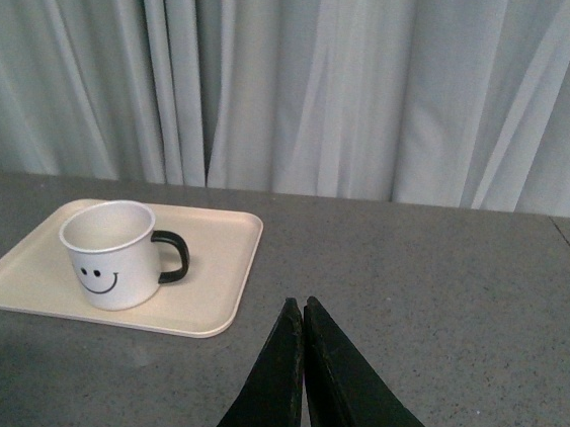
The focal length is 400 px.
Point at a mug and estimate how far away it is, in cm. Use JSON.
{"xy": [110, 237], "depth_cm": 46.7}
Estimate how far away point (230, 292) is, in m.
0.46
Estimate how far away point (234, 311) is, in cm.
42.6
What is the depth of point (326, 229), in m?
0.57
